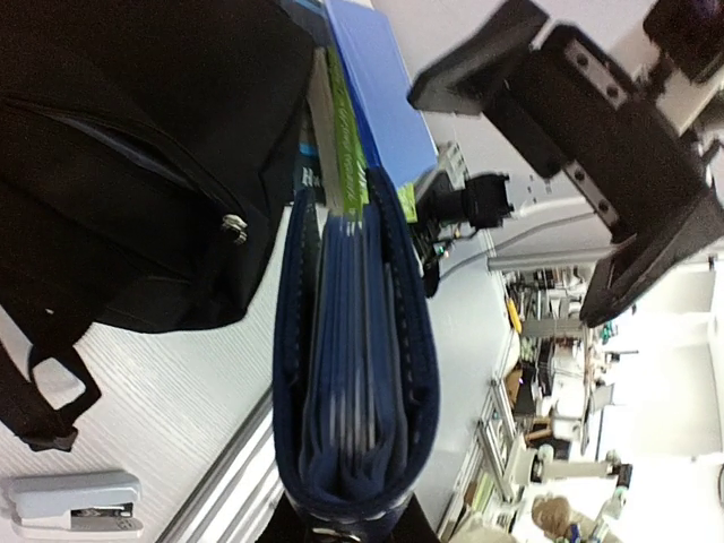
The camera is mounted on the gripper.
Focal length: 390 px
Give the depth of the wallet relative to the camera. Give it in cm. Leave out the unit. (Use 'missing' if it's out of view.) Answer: 6.2
